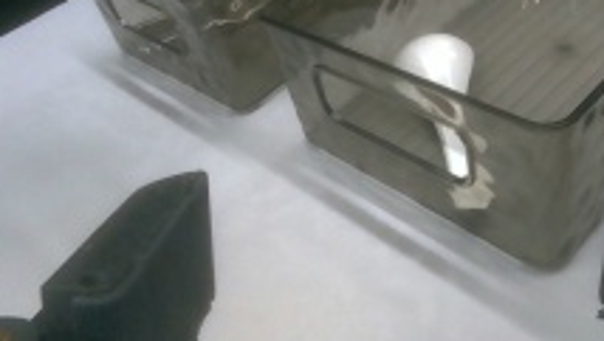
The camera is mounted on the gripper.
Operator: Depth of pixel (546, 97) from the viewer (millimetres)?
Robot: 297
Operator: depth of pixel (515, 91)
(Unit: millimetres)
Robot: 306
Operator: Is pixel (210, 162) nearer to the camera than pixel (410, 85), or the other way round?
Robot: pixel (410, 85)
